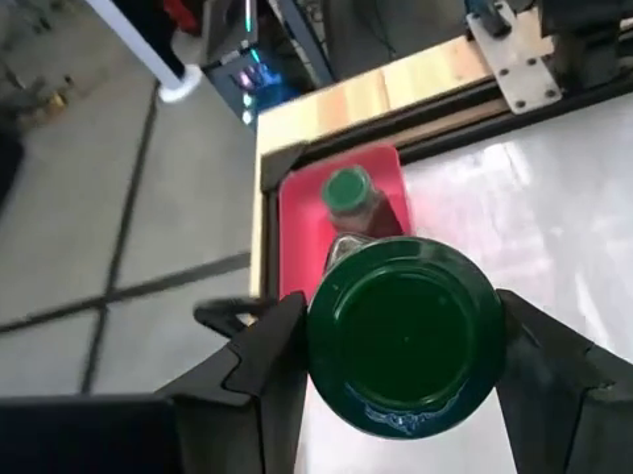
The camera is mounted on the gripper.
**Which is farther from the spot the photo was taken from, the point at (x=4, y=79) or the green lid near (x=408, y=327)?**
The point at (x=4, y=79).

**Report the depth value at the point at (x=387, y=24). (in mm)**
1899 mm.

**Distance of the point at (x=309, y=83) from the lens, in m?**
1.77 m.

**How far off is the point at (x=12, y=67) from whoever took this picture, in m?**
4.12 m.

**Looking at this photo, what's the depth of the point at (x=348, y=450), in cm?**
35 cm.

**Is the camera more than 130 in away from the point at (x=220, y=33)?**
No.

